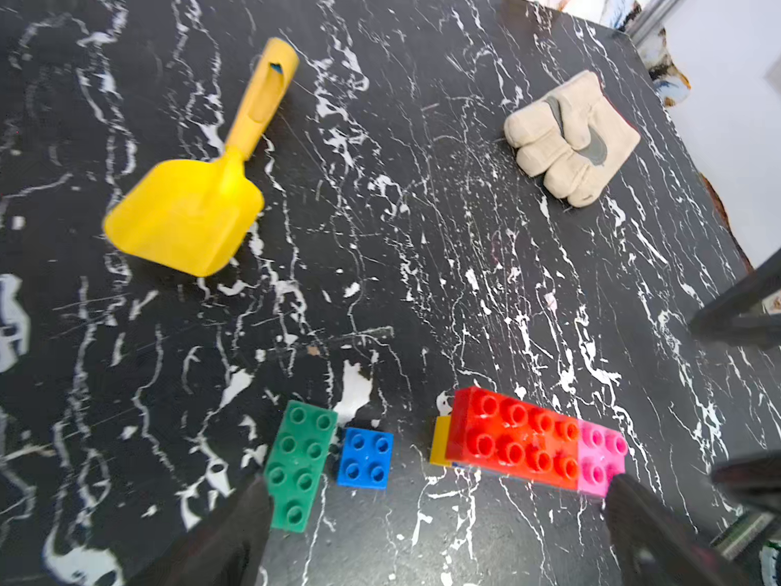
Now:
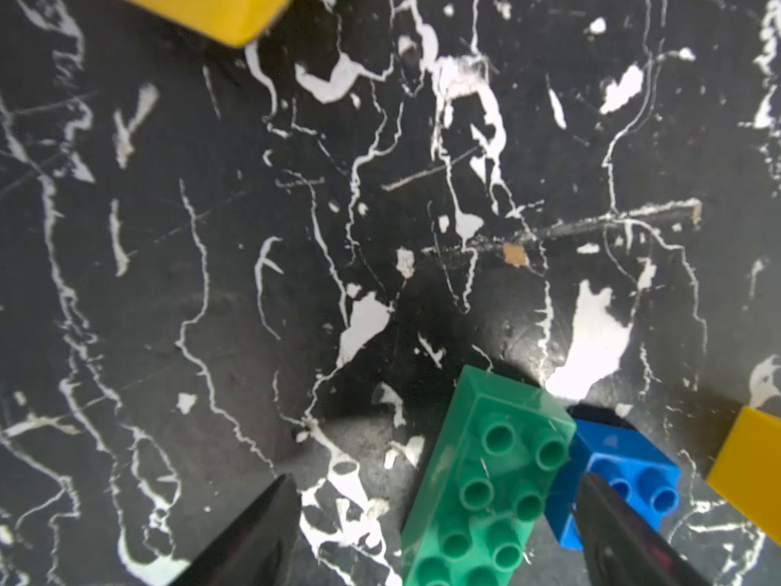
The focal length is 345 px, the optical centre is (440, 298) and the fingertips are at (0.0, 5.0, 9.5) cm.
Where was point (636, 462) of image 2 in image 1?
[371, 432]
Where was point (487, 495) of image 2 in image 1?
[294, 445]
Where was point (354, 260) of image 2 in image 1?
[236, 355]
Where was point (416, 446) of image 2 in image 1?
[262, 451]
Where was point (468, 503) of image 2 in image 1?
[283, 450]
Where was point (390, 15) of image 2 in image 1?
[258, 268]
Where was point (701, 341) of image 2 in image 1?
[407, 385]
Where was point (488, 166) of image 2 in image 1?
[299, 316]
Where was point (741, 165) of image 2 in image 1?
[405, 313]
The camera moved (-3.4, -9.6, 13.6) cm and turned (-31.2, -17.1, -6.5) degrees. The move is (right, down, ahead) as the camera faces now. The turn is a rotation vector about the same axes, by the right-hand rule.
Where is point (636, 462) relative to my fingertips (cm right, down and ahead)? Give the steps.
Match in image 1: (371, 432)
Lens distortion: small
Without the rotation = (371, 432) rotated by (31.2, 17.1, 6.5) degrees = (475, 234)
Disparity in y = 234 - 462 = -228 px
Pixels from centre = 234 - 298 = -64 px
Depth = (focal length · move down - pixels from centre · move ahead) / disparity = (345 · (-9.6) - (-64) · 13.6) / (-228) = (-3312 - (-870.4)) / (-228) = -2441.6 / (-228) = 10.7 cm
Right of the camera ≈ 6.1 cm
Down from the camera ≈ 4.8 cm
From the fingertips = (right, down, depth) - fingertips = (6.1, 4.8, 10.7) - (0.0, 5.0, 9.5) = (6.1, -0.2, 1.2) cm
Between the fingers? no
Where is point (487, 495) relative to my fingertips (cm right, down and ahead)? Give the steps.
Match in image 1: (294, 445)
Lens distortion: small
Without the rotation = (294, 445) rotated by (31.2, 17.1, 6.5) degrees = (408, 235)
Disparity in y = 235 - 495 = -260 px
Pixels from centre = 235 - 298 = -63 px
Depth = (focal length · move down - pixels from centre · move ahead) / disparity = (345 · (-9.6) - (-63) · 13.6) / (-260) = (-3312 - (-856.8)) / (-260) = -2455.2 / (-260) = 9.4 cm
Right of the camera ≈ 1.3 cm
Down from the camera ≈ 5.1 cm
From the fingertips = (right, down, depth) - fingertips = (1.3, 5.1, 9.4) - (0.0, 5.0, 9.5) = (1.3, 0.1, -0.1) cm
Between the fingers? yes
